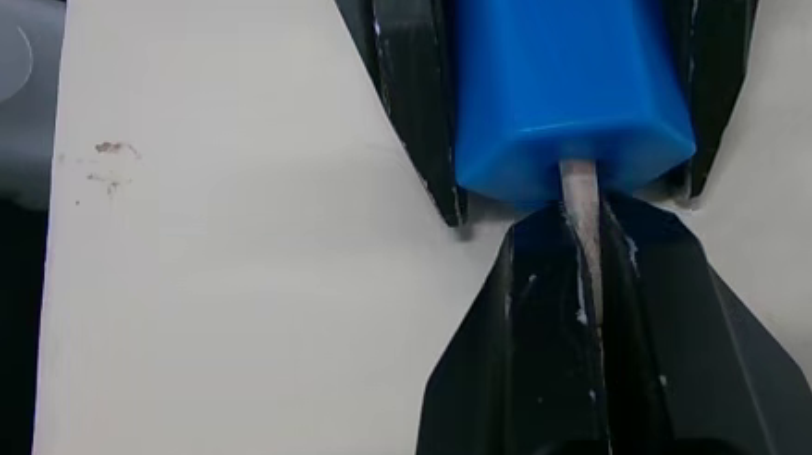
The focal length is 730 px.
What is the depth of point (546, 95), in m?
0.083
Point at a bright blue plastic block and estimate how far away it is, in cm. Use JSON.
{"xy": [565, 67], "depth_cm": 8.6}
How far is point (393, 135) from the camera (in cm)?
10.7
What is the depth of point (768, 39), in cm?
10.8
